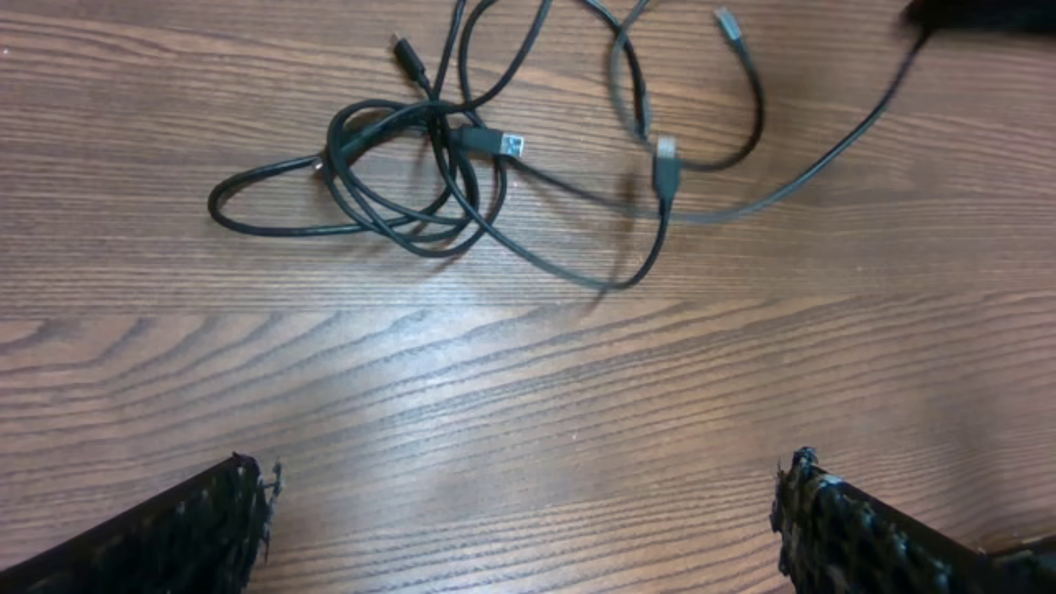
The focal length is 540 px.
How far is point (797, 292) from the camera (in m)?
0.401
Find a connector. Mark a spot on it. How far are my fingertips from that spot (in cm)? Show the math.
Where the fingertips would meet: at (524, 487), depth ≈ 9.5 cm
Connector: at (485, 141), depth ≈ 32.4 cm
Ahead = object depth - fingertip depth = 32.4 - 9.5 = 22.9 cm
Right of the fingertips ≈ -2.5 cm
Down from the fingertips ≈ -12.8 cm
Distance = sqrt(ahead^2 + right^2 + down^2) = sqrt(22.9^2 + (-2.5)^2 + (-12.8)^2) = 26.4 cm
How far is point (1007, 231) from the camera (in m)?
0.487
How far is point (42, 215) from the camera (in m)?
0.263
